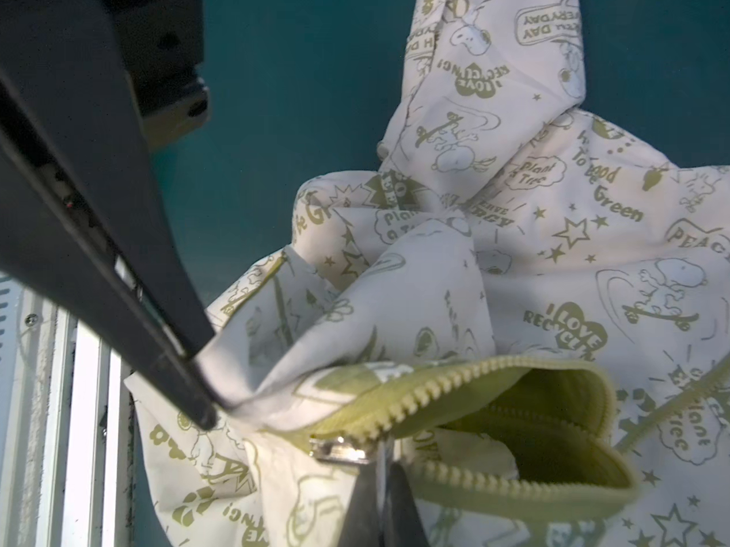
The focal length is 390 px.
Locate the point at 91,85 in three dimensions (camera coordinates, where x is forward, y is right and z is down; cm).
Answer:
(6.6, -4.6, -3.0)

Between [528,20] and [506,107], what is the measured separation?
0.09 metres

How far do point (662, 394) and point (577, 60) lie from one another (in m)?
0.24

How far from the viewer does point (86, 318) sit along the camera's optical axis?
2.76 inches

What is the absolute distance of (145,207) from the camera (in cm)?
7.2

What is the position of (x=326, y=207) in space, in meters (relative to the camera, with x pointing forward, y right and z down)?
(0.260, -0.025, -0.042)

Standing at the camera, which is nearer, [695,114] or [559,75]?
[559,75]

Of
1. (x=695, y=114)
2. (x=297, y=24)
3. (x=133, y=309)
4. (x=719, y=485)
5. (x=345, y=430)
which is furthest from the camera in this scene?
(x=297, y=24)

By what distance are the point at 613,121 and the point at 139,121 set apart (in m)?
0.38

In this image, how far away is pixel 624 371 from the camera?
0.800ft

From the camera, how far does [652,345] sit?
245 millimetres

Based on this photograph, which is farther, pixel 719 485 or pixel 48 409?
pixel 48 409

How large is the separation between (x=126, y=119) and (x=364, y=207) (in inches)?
7.77

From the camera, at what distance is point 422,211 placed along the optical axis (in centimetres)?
28.3

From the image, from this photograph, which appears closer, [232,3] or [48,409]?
[48,409]

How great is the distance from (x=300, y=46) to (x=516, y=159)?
0.817 feet

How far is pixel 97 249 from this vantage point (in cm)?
6.8

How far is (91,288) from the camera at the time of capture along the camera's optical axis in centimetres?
6.8

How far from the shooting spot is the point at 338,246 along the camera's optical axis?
0.25 meters

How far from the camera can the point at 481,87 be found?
0.30 m

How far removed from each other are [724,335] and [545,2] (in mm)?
278

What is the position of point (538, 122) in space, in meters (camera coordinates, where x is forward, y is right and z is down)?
(0.290, 0.132, -0.108)

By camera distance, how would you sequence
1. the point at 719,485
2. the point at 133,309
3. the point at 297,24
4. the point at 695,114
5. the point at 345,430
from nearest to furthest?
the point at 133,309 < the point at 345,430 < the point at 719,485 < the point at 695,114 < the point at 297,24
